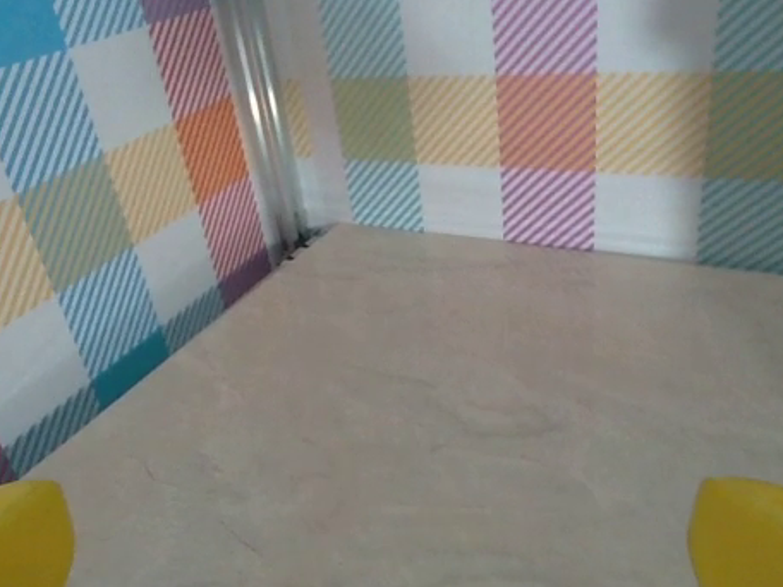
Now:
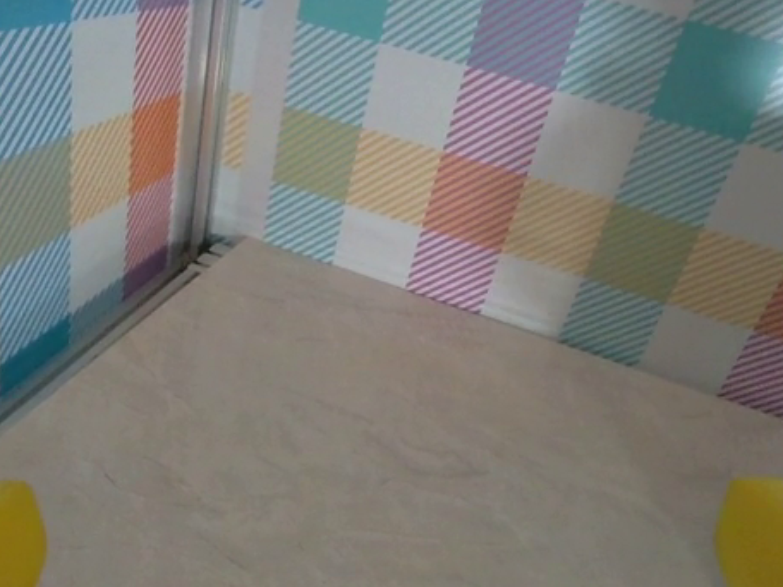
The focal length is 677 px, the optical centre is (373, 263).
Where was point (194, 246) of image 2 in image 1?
[291, 243]
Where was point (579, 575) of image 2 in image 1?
[678, 543]
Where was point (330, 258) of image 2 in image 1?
[420, 225]
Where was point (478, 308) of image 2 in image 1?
[589, 243]
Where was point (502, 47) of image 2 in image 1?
out of view
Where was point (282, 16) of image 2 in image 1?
out of view
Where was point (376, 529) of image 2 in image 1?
[415, 502]
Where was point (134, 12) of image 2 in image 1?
[143, 27]
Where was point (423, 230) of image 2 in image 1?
[503, 170]
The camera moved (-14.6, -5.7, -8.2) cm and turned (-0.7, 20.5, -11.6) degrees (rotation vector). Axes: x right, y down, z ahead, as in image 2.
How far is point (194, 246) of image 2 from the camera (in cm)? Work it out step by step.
Match in image 1: (291, 243)
Lens distortion: small
With the camera's turn undone = (291, 243) rotated by (0.7, -20.5, 11.6) degrees = (31, 187)
Parallax in x = 31 - 194 = -163 px
Pixels from centre = 31 - 373 = -342 px
Depth = (focal length × move right - pixels from centre × move ahead) / parallax = (677 × (-14.6) - (-342) × (-8.2)) / (-163) = (-9884.2 - 2804.4) / (-163) = -12688.6 / (-163) = 77.8 cm
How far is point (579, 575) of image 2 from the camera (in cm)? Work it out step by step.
Match in image 1: (678, 543)
Lens distortion: small
With the camera's turn undone = (678, 543) rotated by (0.7, -20.5, 11.6) degrees = (363, 541)
Parallax in x = 363 - 579 = -216 px
Pixels from centre = 363 - 373 = -10 px
Depth = (focal length × move right - pixels from centre × move ahead) / parallax = (677 × (-14.6) - (-10) × (-8.2)) / (-216) = (-9884.2 - 82) / (-216) = -9966.2 / (-216) = 46.1 cm
